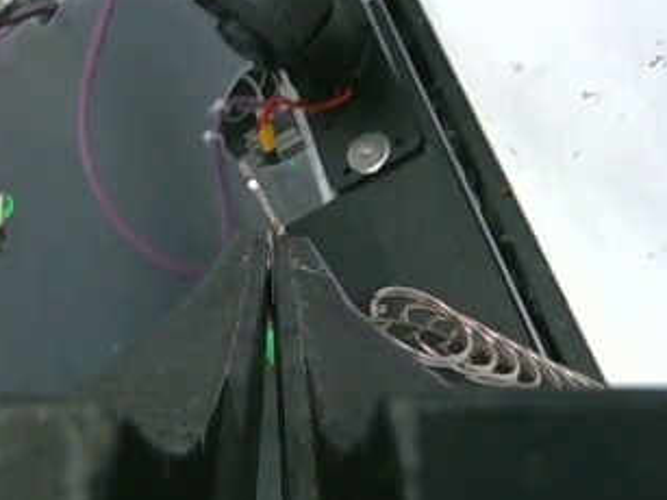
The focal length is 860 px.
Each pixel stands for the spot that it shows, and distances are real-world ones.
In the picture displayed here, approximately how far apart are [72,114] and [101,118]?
0.04 metres

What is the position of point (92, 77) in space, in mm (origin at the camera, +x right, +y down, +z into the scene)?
(-212, -152, 732)

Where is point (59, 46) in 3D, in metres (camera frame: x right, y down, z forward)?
(-0.254, -0.188, 0.765)

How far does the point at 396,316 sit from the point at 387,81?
0.16 m

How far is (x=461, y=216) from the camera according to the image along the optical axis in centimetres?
52.7

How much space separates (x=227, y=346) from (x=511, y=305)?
417 mm

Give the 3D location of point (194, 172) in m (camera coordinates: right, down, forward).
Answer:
(-0.105, -0.059, 0.642)

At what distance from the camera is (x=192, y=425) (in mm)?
71

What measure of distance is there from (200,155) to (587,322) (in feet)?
1.02

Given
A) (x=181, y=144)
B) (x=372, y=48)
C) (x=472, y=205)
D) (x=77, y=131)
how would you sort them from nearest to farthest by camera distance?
(x=472, y=205) → (x=372, y=48) → (x=181, y=144) → (x=77, y=131)

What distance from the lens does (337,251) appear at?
55.9cm

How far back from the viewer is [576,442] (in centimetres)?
3.4

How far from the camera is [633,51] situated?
0.51 meters

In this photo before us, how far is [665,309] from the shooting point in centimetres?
45.7

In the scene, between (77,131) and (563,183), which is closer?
(563,183)

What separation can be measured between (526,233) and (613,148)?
69 mm

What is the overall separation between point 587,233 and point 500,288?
57mm

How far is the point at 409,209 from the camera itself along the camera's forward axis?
0.55 metres

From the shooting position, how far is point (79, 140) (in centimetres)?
71.3

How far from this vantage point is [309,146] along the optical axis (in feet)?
1.95

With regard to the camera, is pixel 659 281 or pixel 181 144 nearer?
pixel 659 281

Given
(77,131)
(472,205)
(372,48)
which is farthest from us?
(77,131)

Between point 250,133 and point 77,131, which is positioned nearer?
point 250,133
